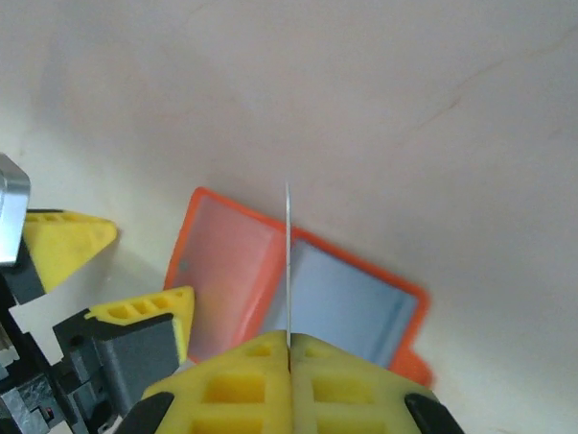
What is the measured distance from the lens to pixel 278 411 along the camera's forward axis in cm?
5.9

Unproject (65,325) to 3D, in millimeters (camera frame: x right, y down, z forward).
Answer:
(-97, 47, 161)

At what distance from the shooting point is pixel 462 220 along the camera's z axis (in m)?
0.174

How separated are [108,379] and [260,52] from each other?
7.70 inches

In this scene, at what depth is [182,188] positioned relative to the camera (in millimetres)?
254

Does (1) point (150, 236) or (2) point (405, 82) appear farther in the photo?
(1) point (150, 236)

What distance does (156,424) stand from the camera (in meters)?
0.056

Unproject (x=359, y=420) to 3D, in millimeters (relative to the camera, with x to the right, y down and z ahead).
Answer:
(11, 32, 59)

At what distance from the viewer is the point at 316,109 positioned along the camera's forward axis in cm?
21.0

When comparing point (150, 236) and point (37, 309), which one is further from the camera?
point (37, 309)

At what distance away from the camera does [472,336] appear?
0.559 feet

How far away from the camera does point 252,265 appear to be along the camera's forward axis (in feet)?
0.698

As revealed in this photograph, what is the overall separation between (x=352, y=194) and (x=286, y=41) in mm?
100

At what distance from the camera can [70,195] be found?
312 mm

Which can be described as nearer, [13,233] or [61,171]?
[13,233]

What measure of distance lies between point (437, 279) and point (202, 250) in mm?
132

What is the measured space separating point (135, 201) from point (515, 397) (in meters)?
0.255

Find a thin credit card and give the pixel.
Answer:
(288, 262)
